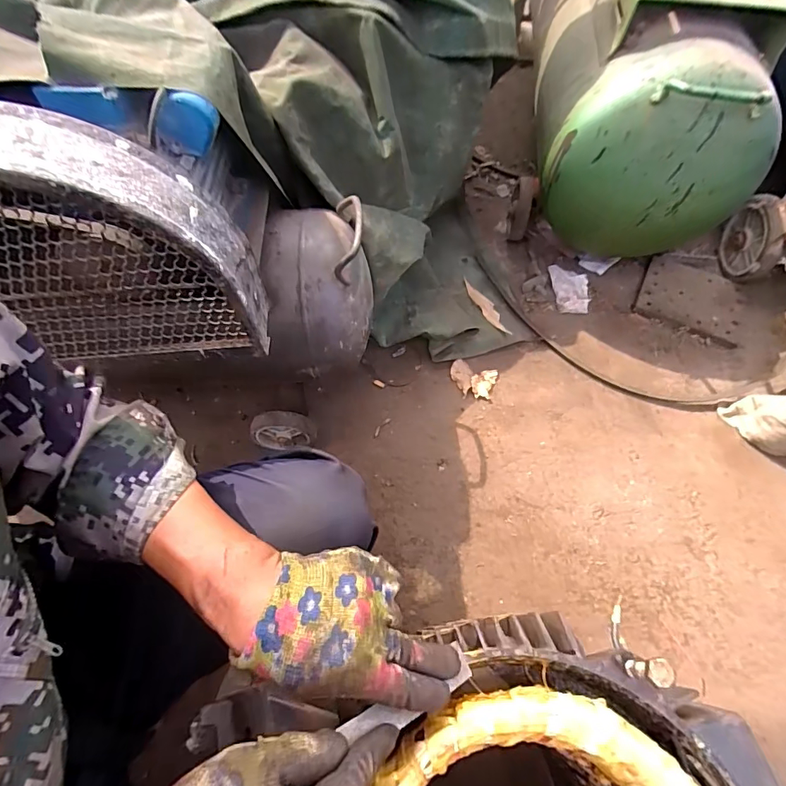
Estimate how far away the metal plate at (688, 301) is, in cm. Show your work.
Edges: (638, 291), (742, 330)
Real size ≈ 25.7 cm
Size in pixels = √((742 - 638)² + (330 - 291)²) = 111 px
Focal length ≈ 450 px
Distance from the camera = focal length · real size / size in pixels = 450 · 25.7 / 111 = 104.2 cm
